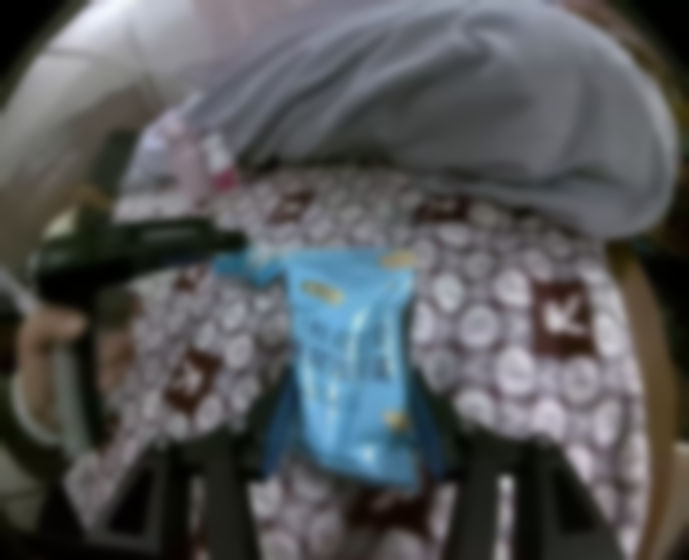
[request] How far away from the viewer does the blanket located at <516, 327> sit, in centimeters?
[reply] 13.6 centimeters.
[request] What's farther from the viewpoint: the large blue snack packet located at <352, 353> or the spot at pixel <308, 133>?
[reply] The spot at pixel <308, 133>.
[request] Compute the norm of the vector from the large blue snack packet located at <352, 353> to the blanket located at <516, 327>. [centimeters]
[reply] 10.2 centimeters.
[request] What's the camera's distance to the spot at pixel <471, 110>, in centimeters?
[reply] 13.5 centimeters.
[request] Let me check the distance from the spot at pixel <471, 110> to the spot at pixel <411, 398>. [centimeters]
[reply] 18.9 centimeters.
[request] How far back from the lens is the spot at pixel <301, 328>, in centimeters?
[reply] 12.4 centimeters.
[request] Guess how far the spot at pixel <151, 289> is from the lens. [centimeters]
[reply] 28.7 centimeters.
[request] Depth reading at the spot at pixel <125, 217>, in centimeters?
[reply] 51.6 centimeters.
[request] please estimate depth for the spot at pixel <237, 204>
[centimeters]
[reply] 34.5 centimeters.
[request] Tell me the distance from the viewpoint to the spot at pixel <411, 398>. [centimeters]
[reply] 10.2 centimeters.
